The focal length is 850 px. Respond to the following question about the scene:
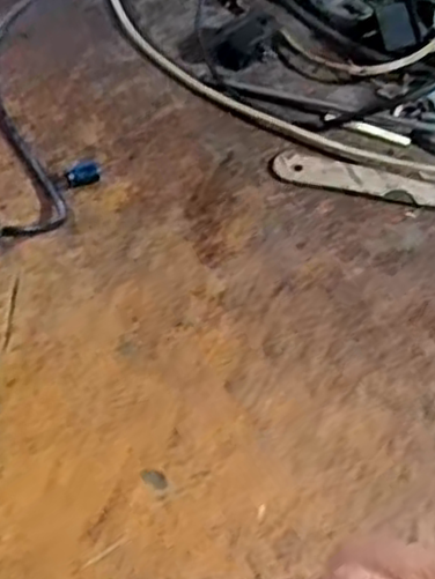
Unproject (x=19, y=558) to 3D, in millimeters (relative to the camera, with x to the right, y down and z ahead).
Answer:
(-67, 91, 301)

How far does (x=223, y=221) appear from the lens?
1.320 feet

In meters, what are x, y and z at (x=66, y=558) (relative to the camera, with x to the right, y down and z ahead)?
(-0.051, 0.092, 0.303)

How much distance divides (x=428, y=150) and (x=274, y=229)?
104 mm

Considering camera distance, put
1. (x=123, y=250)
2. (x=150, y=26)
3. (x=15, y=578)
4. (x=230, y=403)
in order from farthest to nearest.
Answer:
(x=150, y=26)
(x=123, y=250)
(x=230, y=403)
(x=15, y=578)

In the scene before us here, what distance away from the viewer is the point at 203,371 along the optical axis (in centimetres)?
35.3

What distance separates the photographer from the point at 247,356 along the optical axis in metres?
0.36

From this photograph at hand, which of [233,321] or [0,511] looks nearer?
[0,511]

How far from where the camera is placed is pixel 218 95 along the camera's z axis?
452 mm

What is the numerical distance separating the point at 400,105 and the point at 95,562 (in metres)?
0.29

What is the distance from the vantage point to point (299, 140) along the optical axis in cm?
44.0

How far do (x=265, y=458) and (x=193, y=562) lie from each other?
48 mm

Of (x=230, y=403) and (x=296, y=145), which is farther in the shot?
(x=296, y=145)

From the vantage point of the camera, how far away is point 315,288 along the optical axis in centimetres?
38.4

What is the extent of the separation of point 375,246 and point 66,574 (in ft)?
0.66

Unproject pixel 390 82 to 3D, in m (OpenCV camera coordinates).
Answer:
(0.099, -0.118, 0.476)

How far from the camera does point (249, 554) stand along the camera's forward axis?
1.011 ft

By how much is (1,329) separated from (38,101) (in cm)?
14.6

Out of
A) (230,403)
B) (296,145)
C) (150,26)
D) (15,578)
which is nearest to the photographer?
(15,578)

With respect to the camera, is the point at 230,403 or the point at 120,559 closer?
the point at 120,559

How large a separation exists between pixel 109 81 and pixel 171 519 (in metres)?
0.25

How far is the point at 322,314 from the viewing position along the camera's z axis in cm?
37.5

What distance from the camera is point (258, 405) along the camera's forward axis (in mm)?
345
